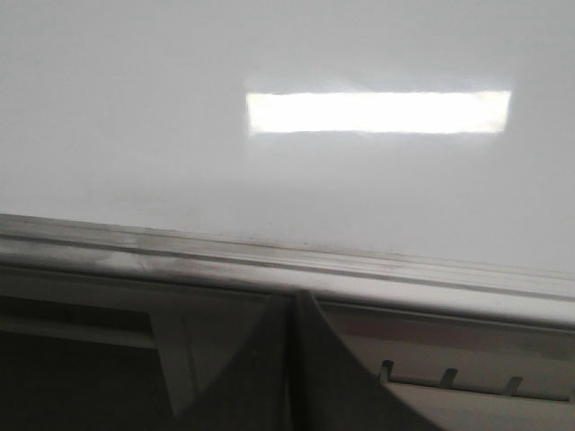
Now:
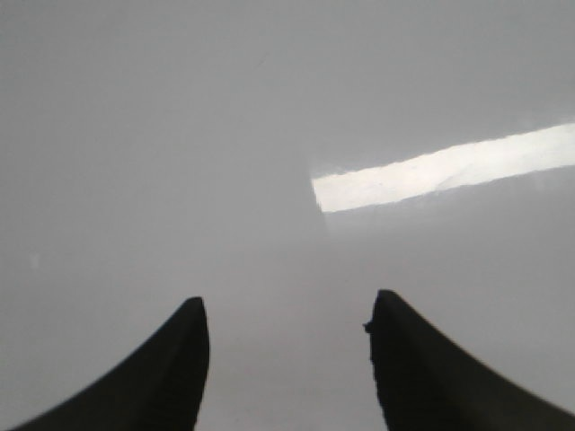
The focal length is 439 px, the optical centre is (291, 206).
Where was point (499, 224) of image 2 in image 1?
[478, 22]
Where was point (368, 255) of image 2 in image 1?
[312, 31]
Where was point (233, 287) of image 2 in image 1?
[123, 39]
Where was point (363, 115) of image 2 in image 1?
out of view
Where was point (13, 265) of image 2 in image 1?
out of view
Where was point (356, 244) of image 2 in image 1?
[299, 15]
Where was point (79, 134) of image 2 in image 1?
out of view
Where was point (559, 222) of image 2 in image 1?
[546, 31]
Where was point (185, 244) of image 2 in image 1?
out of view
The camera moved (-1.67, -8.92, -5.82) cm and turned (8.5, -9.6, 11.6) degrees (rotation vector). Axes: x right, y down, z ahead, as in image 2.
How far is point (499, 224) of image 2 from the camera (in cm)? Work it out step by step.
In image 1: (478, 22)
Lens distortion: small
Without the rotation = (478, 22) rotated by (-8.5, 9.6, -11.6) degrees = (521, 42)
Shift in y = 42 − 224 = -182 px
Pixels from centre = 42 − 206 = -164 px
Depth = (focal length × move down − pixels from centre × move ahead) ÷ shift = (439 × (-8.92) − (-164) × (-5.82)) ÷ (-182) = (-3915.88 − 954.48) ÷ (-182) = -4870.36 ÷ (-182) = 26.8 cm
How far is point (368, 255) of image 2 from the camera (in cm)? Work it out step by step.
In image 1: (312, 31)
Lens distortion: small
Without the rotation = (312, 31) rotated by (-8.5, 9.6, -11.6) degrees = (355, 93)
Shift in y = 93 − 255 = -162 px
Pixels from centre = 93 − 206 = -113 px
Depth = (focal length × move down − pixels from centre × move ahead) ÷ shift = (439 × (-8.92) − (-113) × (-5.82)) ÷ (-162) = (-3915.88 − 657.66) ÷ (-162) = -4573.54 ÷ (-162) = 28.2 cm
